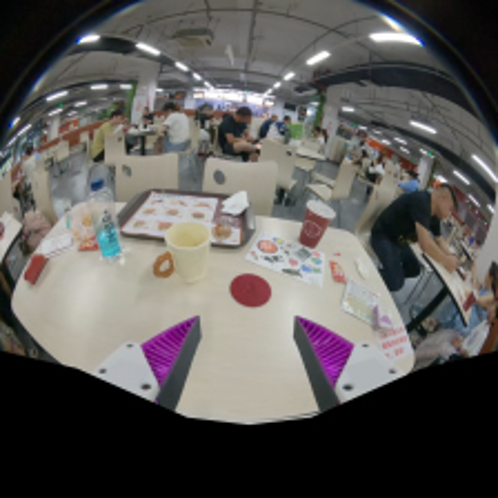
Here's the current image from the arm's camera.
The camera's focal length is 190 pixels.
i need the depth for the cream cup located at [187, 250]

33.0 centimetres

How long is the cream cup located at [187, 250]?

12.0 centimetres

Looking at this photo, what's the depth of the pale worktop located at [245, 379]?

26.4 centimetres

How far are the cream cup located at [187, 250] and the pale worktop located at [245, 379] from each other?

24.3 centimetres

